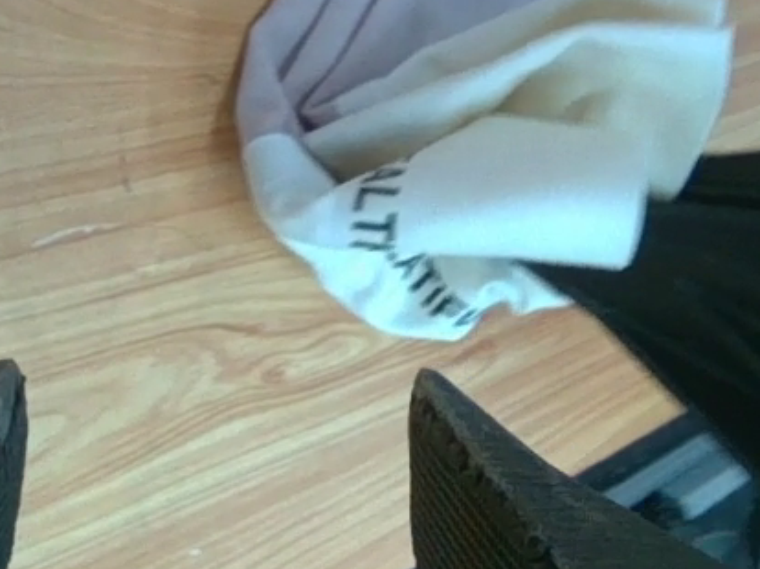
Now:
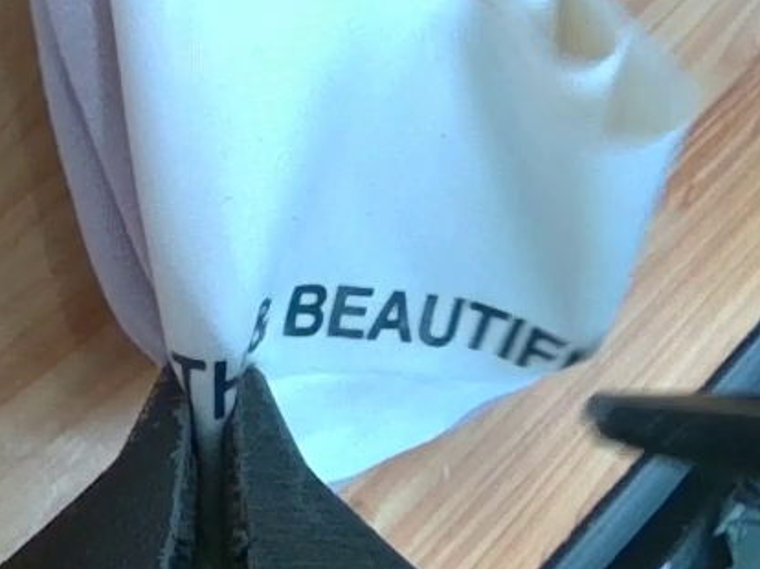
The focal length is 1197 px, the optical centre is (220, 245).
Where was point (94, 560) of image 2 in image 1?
on the gripper
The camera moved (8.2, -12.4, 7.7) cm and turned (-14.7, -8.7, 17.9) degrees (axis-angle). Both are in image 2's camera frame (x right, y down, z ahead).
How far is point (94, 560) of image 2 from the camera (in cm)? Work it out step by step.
Same point in image 1: it moves with the camera, so can't triangulate
Depth ~ 8.8 cm
